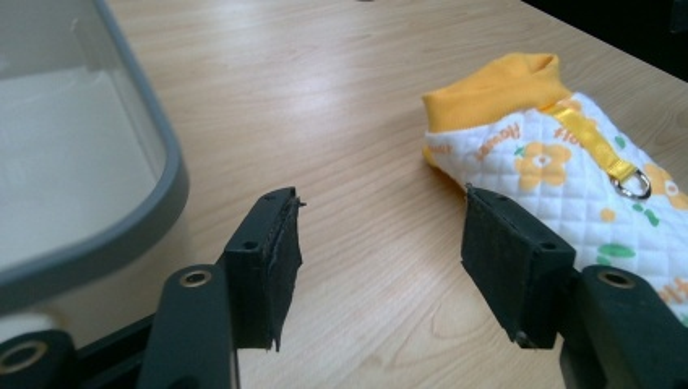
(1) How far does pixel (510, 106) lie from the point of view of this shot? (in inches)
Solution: about 8.2 in
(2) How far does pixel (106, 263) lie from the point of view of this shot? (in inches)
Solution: about 4.1 in
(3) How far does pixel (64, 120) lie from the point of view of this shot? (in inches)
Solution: about 9.9 in
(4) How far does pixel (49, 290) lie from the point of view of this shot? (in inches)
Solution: about 3.9 in
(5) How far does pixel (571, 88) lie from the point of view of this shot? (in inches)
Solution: about 15.1 in
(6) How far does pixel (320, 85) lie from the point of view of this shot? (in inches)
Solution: about 12.8 in
